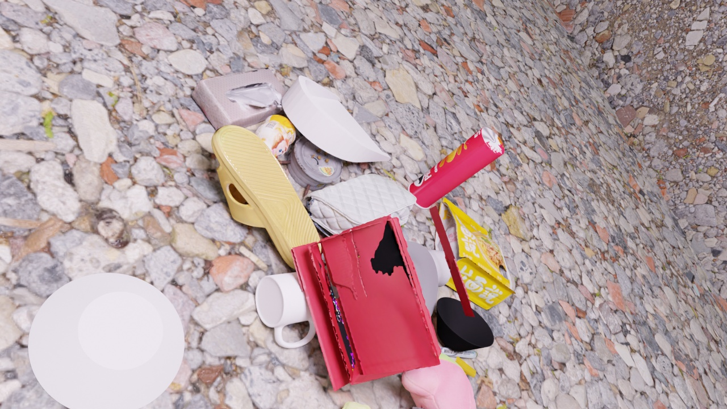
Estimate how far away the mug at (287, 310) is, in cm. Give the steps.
Opposite edges: (272, 274), (297, 348)
Actual size parallel to the image plane ≈ 11.5 cm
Apparent size = sqrt((297 - 272)^2 + (348 - 274)^2) = 78 px
Focal length ≈ 520 px
Depth = focal length * actual size / apparent size = 520 * 11.5 / 78 = 76.7 cm
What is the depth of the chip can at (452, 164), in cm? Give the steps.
Opposite edges: (414, 196), (498, 135)
Actual size parallel to the image plane ≈ 22.0 cm
Apparent size = sqrt((498 - 414)^2 + (196 - 135)^2) = 104 px
Depth = focal length * actual size / apparent size = 520 * 22.0 / 104 = 110.0 cm
